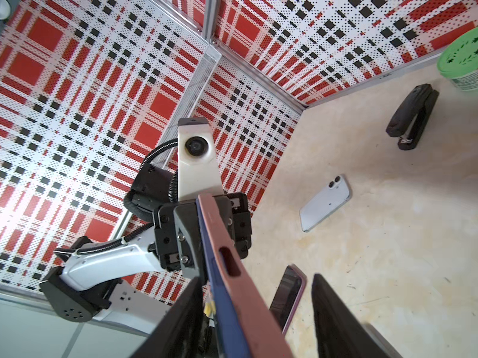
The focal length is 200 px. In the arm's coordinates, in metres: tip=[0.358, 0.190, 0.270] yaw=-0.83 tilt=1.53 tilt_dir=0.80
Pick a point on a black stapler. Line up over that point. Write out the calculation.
Black stapler: at (409, 121)
Where the gripper would land: (252, 289)
Offset right in the picture ≈ 0.145 m
Offset up in the picture ≈ 0.267 m
Picture right, in the arm's axes = (cos(yaw), sin(yaw)) = (cos(-0.83), sin(-0.83)) = (0.675, -0.738)
Picture up, in the arm's axes = (-sin(yaw), cos(yaw)) = (0.738, 0.675)
Move = offset right · picture right + offset up · picture up = 0.145 · (0.675, -0.738) + 0.267 · (0.738, 0.675) = (0.295, 0.073) m
Target = tip + move = (0.358, 0.190) + (0.295, 0.073) = (0.653, 0.263) m
Length of the move = √(0.295² + 0.073²) = 0.304 m
Lined up already (within 0.02 m)? 0.304 ≥ 0.02, so no
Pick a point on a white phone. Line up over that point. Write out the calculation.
White phone: at (333, 195)
Where the gripper would land: (252, 289)
Offset right in the picture ≈ -0.038 m, ignoring height (the point only appears right of the landing spot because of the viewpoint)
Offset up in the picture ≈ 0.306 m
Picture right, in the arm's axes = (cos(yaw), sin(yaw)) = (cos(-0.83), sin(-0.83)) = (0.675, -0.738)
Picture up, in the arm's axes = (-sin(yaw), cos(yaw)) = (0.738, 0.675)
Move = offset right · picture right + offset up · picture up = -0.038 · (0.675, -0.738) + 0.306 · (0.738, 0.675) = (0.200, 0.235) m
Target = tip + move = (0.358, 0.190) + (0.200, 0.235) = (0.558, 0.425) m
Length of the move = √(0.200² + 0.235²) = 0.309 m
Lined up already (within 0.02 m)? 0.309 ≥ 0.02, so no
